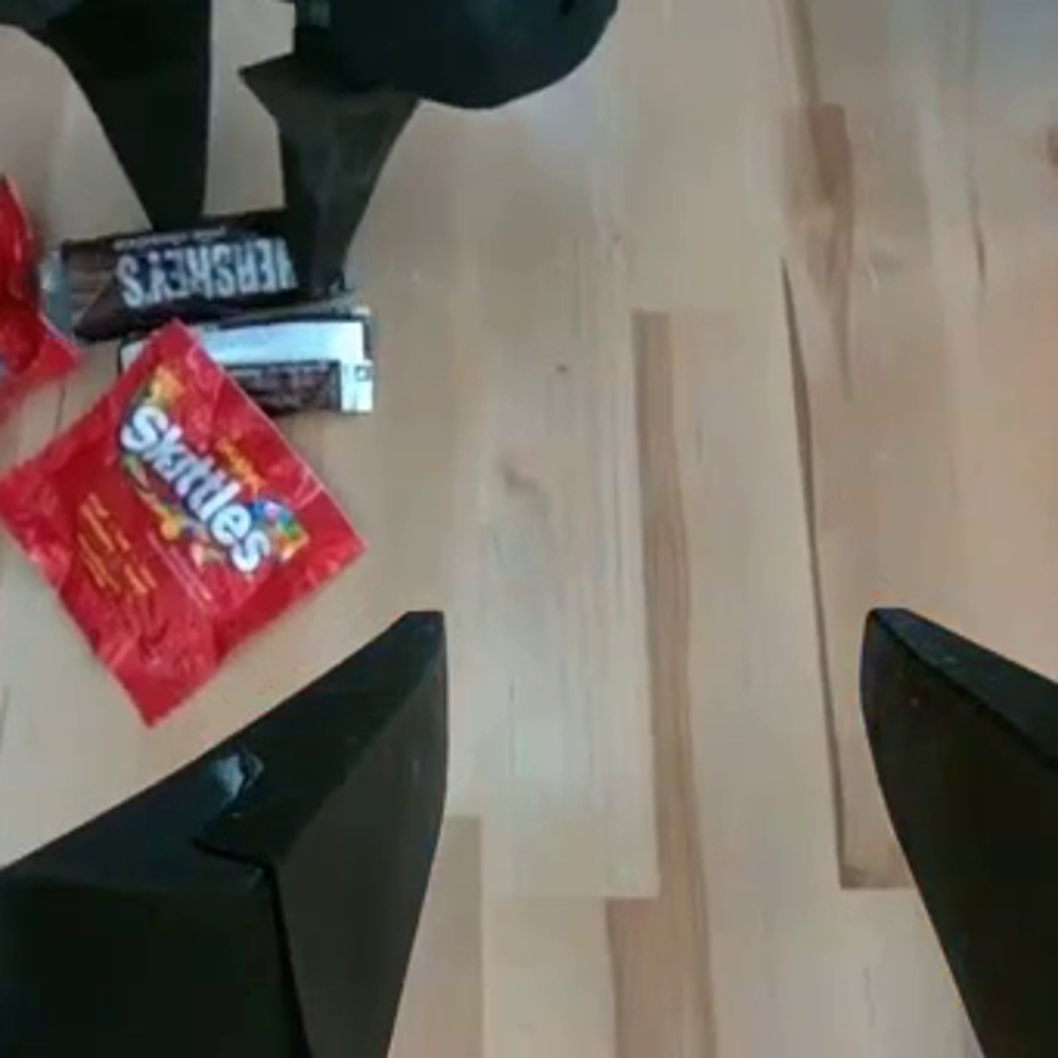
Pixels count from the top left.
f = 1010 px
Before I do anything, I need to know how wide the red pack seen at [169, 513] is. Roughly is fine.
7 cm
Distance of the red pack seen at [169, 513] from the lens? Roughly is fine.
27 cm
